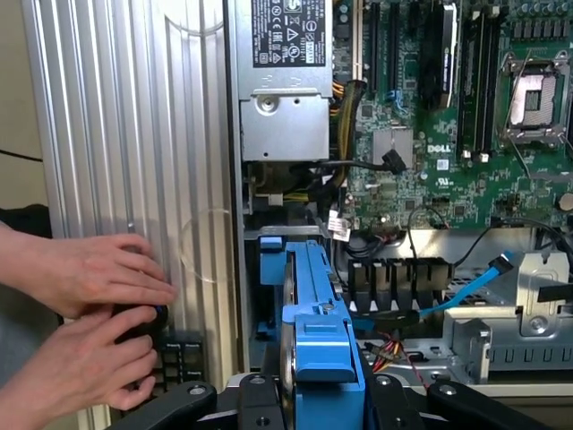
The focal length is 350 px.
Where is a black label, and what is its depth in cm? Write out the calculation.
Location: (289, 27)
Endpoints: (252, 34), (325, 34)
Size in the image = 325 - 252 = 73 px
True size ≈ 5.0 cm
Depth = focal length × true size / size in the image = 350 × 5.0 / 73 = 24.0 cm
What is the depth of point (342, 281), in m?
0.416
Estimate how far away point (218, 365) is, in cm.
46.3
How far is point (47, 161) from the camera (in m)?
0.424
